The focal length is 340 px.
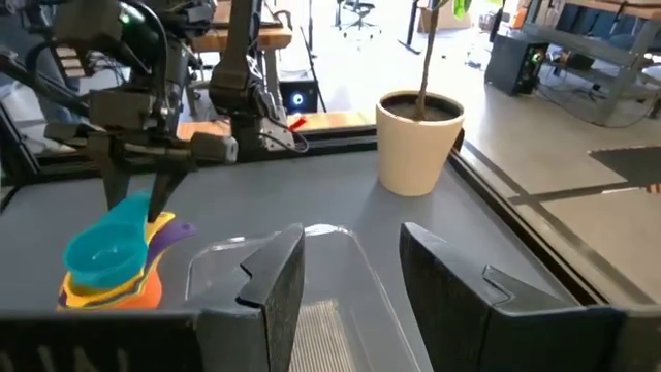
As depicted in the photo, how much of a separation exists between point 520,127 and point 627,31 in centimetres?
132.4

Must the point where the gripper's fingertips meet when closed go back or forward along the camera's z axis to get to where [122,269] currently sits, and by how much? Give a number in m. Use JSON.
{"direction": "forward", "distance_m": 0.204}

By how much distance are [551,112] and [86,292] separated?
3597 mm

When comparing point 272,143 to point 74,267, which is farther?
point 272,143

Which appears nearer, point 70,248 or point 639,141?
point 70,248

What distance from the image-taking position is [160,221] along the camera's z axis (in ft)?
1.263

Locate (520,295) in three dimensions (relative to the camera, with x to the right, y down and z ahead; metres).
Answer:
(0.036, 0.020, 0.063)

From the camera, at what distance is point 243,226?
18.86 inches

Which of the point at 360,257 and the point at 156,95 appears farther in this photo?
the point at 360,257

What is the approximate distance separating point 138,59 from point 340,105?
2.538m

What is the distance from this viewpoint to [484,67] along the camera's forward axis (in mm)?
3821

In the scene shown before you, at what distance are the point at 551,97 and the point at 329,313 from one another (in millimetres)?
3763

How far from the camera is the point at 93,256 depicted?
1.048ft

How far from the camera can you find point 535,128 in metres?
2.733

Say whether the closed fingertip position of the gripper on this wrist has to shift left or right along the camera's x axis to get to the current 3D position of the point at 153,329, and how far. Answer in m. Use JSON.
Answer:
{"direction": "left", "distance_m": 0.029}

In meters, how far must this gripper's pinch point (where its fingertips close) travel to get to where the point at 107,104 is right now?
0.300

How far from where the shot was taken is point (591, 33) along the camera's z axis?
317.2 cm

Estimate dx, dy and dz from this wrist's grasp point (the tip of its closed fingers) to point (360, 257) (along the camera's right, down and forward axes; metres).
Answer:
(0.031, 0.074, 0.327)

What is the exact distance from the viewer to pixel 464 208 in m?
0.522

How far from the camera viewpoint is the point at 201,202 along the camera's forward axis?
52.5 centimetres

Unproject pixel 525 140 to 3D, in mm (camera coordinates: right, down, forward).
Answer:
(1504, -352, 2560)

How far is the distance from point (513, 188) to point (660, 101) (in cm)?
207.3

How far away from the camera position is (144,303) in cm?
34.0

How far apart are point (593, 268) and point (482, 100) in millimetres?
2076

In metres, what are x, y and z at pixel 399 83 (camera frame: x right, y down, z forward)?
(0.681, -0.999, 3.265)

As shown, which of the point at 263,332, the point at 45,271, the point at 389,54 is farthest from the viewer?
the point at 389,54

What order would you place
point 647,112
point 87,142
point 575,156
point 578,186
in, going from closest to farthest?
point 87,142 → point 578,186 → point 575,156 → point 647,112
